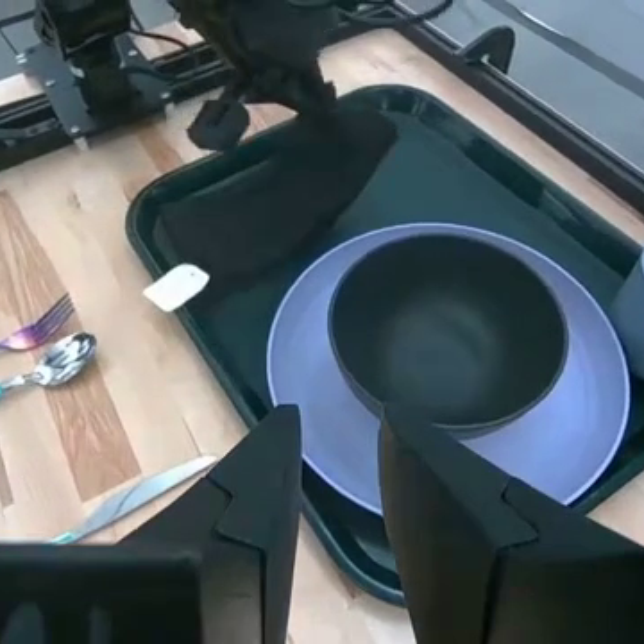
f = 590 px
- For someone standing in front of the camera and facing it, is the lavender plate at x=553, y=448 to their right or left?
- left
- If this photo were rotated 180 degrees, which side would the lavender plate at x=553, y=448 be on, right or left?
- left
